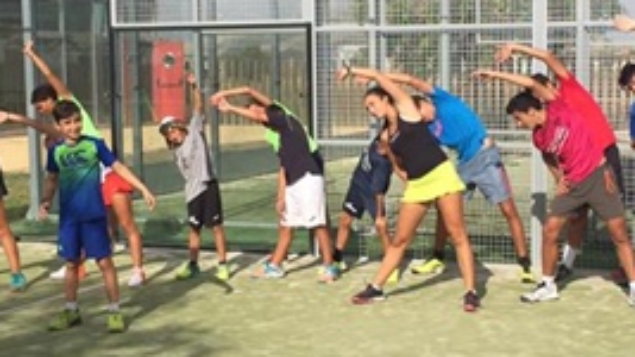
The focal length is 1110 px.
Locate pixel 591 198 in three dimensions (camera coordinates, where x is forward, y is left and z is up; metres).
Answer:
(8.19, -2.04, -0.15)

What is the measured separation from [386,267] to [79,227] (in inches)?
89.9

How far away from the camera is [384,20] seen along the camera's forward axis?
1042 cm

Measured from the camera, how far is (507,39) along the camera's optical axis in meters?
10.2

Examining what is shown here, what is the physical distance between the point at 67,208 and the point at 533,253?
404cm

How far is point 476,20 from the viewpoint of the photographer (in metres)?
9.96

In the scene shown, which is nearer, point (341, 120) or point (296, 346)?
point (296, 346)

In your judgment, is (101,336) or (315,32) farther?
(315,32)

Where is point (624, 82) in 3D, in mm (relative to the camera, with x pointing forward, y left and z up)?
(8758, -2454, 771)

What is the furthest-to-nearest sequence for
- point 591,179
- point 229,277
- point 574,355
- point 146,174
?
point 146,174, point 229,277, point 591,179, point 574,355

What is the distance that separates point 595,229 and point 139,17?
5.20m

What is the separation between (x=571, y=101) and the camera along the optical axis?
8.38m

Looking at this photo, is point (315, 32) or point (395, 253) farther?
point (315, 32)

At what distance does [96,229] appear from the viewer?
773 cm

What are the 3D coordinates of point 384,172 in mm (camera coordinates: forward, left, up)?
(9514, -573, 51)

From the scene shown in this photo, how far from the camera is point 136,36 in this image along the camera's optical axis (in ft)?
40.2

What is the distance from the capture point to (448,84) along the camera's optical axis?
1016 cm

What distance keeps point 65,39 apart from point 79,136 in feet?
22.1

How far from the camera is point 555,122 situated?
327 inches

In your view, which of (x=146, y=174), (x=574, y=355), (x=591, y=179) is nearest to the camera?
(x=574, y=355)

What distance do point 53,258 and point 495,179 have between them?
440 cm

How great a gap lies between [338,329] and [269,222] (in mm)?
5041

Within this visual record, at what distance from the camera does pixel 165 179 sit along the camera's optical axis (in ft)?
47.2
